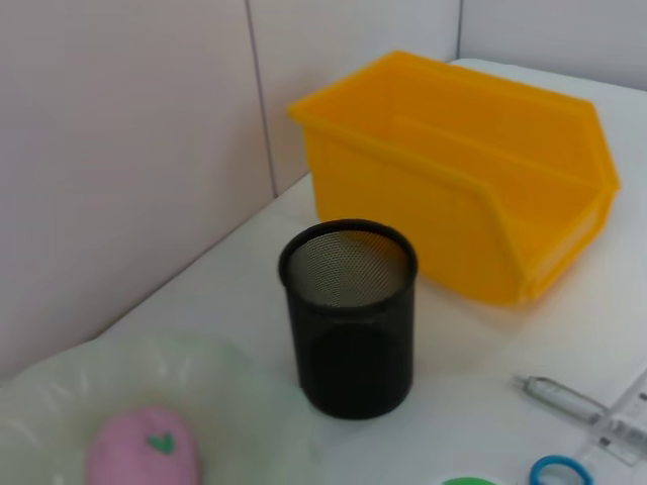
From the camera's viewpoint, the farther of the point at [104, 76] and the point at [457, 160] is the point at [457, 160].
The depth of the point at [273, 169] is 58.3 cm.
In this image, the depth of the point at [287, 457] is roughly 36.6 cm.
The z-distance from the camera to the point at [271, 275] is 51.6 cm.
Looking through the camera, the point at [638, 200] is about 55.7 cm away.
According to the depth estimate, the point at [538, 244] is 51.3 cm from the camera.
